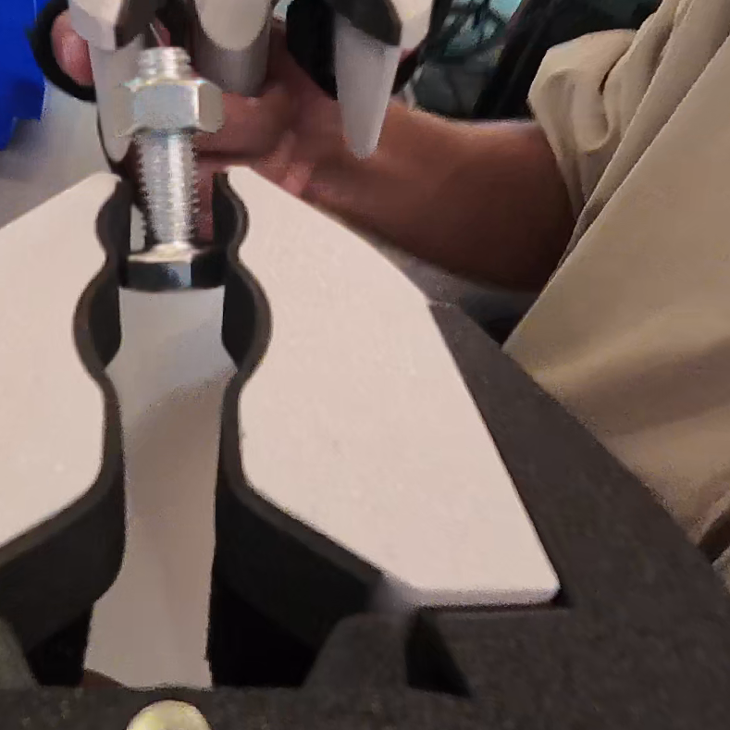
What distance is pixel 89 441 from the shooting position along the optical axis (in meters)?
0.074

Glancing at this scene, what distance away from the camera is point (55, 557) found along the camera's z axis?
0.067 metres

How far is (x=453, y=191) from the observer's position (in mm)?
440

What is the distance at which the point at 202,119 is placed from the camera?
106 mm

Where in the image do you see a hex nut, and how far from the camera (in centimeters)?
[173,105], 10.4 centimeters

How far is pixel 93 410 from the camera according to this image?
0.251 ft

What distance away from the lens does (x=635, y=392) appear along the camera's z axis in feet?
1.153

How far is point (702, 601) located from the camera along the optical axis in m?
0.076

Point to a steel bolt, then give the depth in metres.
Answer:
(169,192), 0.110 metres

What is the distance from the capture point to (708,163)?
34.7cm
